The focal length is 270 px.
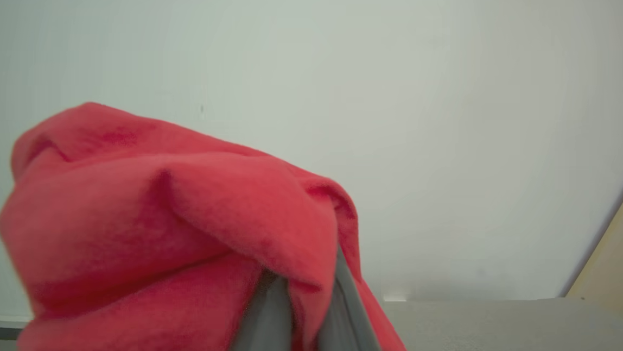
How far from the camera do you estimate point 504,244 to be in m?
0.74

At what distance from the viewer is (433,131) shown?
0.60 meters

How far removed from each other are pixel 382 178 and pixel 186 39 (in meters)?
0.47

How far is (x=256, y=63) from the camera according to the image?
49.2cm

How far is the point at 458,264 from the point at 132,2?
3.063ft

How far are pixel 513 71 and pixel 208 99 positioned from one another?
2.135 ft

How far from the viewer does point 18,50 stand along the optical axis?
15.99 inches

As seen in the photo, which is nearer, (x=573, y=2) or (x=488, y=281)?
(x=573, y=2)

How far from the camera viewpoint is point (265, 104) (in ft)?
1.68

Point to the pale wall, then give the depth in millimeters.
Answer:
(452, 117), 599 millimeters

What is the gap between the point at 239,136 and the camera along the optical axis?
20.31 inches

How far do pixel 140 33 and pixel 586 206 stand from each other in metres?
1.13

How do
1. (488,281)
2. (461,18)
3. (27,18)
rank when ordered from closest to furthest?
1. (27,18)
2. (461,18)
3. (488,281)

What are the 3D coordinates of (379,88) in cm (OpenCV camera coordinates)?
(13.5, -17.7, 55.0)

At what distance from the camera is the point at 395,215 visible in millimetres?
638

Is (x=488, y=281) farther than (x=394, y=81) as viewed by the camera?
Yes

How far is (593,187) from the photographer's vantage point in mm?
698

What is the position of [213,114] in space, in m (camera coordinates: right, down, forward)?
(-0.186, -0.113, 0.497)
